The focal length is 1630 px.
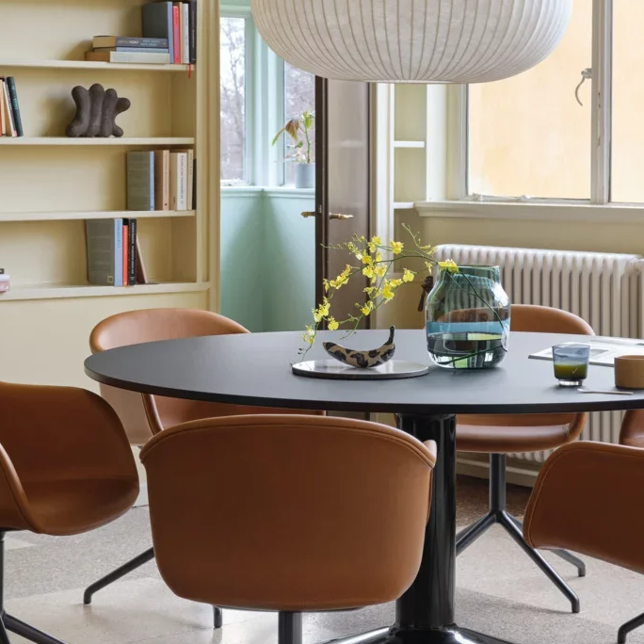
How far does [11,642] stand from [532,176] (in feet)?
11.1

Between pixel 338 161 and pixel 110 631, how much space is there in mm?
2746

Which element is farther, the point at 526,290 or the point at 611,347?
the point at 526,290

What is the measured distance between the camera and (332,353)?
400 cm

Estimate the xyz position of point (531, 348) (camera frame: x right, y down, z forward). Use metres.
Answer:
(0.57, 0.07, 4.49)

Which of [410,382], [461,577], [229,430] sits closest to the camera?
[229,430]

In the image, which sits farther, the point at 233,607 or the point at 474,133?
the point at 474,133

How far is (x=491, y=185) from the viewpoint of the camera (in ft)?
23.6

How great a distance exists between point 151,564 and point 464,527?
48.0 inches

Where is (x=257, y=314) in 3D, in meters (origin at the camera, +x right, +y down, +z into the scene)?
(-0.37, -0.04, 9.41)

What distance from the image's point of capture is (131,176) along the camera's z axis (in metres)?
6.43

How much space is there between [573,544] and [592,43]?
360 cm

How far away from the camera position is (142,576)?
5.22 meters

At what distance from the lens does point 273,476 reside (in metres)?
3.11

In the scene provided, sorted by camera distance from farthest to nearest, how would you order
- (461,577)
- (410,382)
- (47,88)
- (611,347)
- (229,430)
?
(47,88)
(461,577)
(611,347)
(410,382)
(229,430)

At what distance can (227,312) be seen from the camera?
9.47 metres

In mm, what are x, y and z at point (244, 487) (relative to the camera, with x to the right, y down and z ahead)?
(-148, 314, 3123)

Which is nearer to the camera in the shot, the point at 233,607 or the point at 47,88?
the point at 233,607

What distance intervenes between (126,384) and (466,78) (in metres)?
1.22

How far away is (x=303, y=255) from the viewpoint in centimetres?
904

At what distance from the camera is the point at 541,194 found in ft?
22.9

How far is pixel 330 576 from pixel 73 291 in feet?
10.5

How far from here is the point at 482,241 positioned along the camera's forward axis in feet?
22.9
